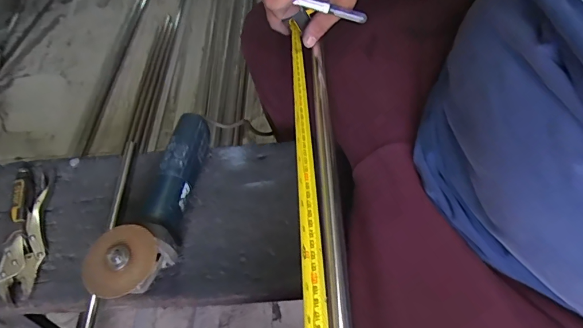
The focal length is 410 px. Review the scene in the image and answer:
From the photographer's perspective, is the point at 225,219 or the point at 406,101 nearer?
the point at 406,101

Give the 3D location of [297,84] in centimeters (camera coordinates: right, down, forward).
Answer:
(0.7, -9.1, 46.8)

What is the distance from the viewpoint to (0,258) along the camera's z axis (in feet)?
1.956

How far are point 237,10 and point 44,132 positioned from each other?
0.742 metres

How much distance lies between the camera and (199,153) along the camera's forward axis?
648 mm

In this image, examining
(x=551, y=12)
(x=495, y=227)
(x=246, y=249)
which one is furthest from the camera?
(x=246, y=249)

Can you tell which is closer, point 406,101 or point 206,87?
point 406,101

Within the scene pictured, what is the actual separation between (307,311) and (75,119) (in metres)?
1.212

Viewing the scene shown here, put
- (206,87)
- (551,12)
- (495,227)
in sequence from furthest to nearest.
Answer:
(206,87), (495,227), (551,12)

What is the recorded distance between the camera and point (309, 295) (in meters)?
0.325

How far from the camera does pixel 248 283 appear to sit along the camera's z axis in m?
0.571

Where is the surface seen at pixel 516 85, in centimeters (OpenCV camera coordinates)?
(15.0, -5.3, 27.2)

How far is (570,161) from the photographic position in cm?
24.3

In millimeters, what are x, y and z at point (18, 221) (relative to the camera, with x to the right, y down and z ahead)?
(-405, 84, 620)

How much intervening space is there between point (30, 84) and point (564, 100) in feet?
4.974

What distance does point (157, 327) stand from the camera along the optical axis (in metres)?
0.927

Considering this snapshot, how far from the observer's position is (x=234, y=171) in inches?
26.15

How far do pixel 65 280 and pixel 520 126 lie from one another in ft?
1.958

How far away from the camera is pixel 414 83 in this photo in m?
0.459

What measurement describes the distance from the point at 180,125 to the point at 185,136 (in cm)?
2.0

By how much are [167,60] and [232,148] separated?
0.806 metres

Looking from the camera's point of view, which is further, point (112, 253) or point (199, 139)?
point (199, 139)

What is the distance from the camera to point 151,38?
1404mm
